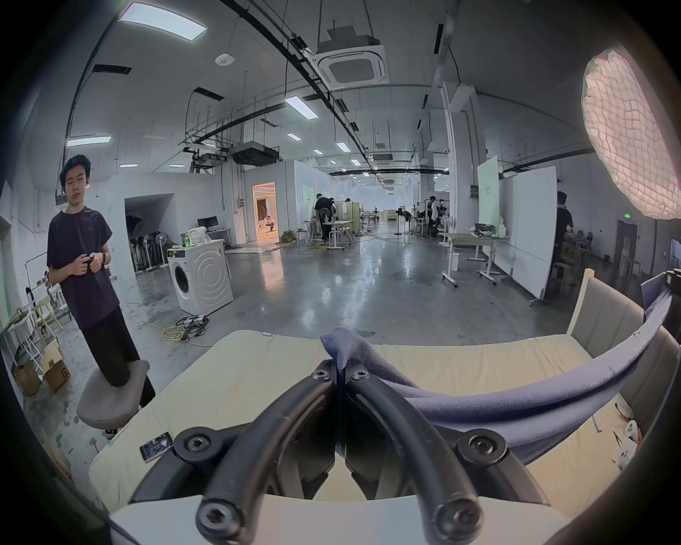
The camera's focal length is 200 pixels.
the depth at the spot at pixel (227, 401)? Its depth is about 55.4 centimeters.
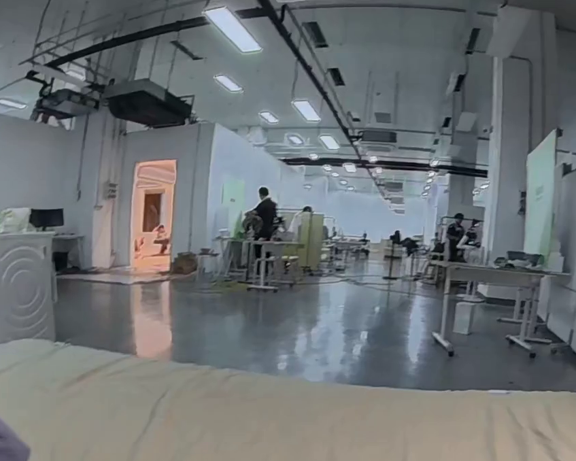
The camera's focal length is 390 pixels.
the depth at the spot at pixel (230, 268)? Its depth is about 683.5 centimeters.
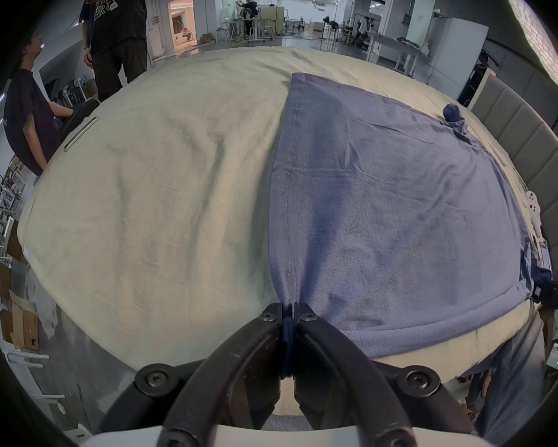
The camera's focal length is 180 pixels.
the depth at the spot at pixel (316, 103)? Its depth is about 26.3 centimeters.
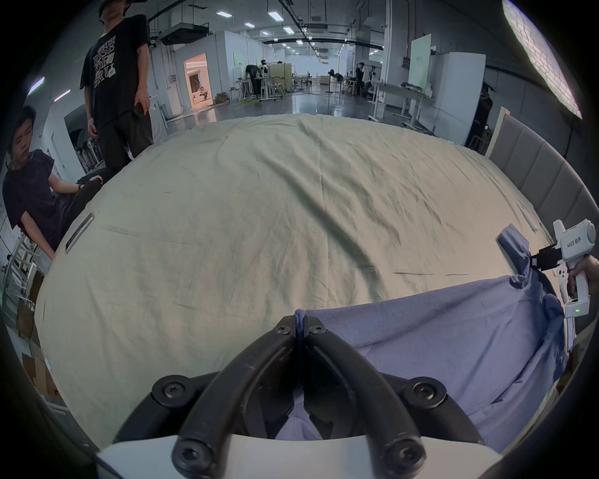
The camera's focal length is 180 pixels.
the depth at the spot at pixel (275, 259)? Its depth is about 20.1 centimeters.
